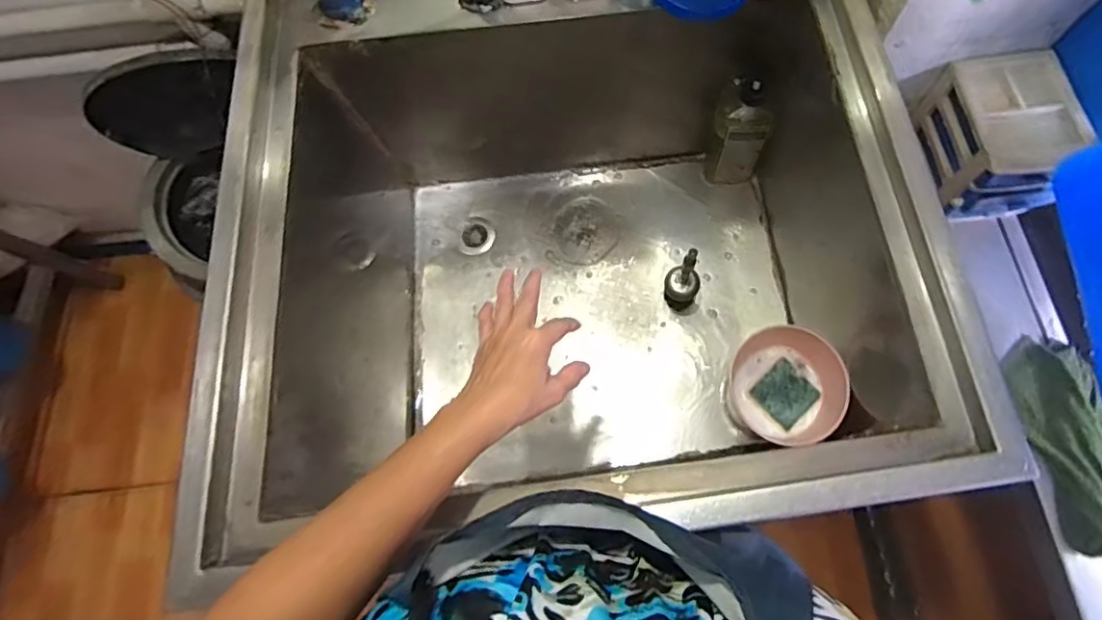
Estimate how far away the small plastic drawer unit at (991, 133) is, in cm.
77.3
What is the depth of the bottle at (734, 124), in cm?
93.8
